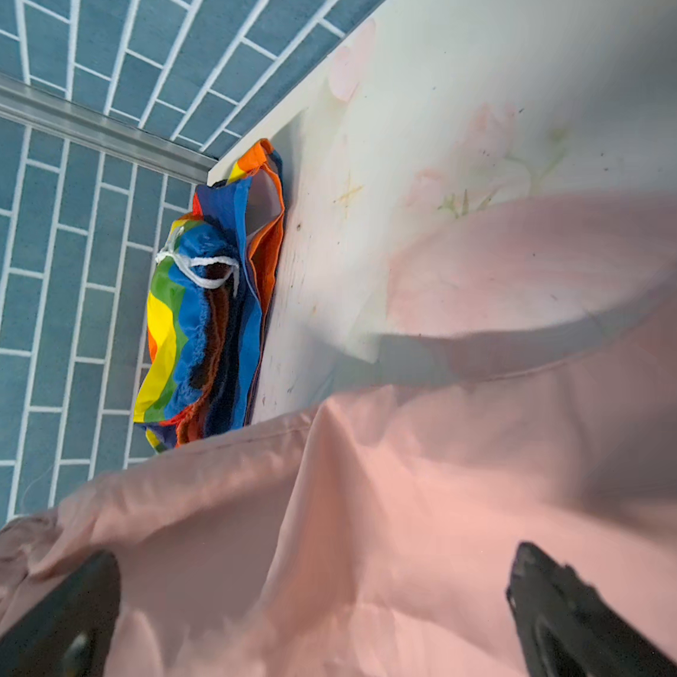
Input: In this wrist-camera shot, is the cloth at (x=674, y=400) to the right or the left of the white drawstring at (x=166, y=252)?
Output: right
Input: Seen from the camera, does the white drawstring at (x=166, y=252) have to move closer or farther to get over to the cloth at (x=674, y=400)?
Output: closer
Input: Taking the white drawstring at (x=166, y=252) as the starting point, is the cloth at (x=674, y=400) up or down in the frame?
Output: down
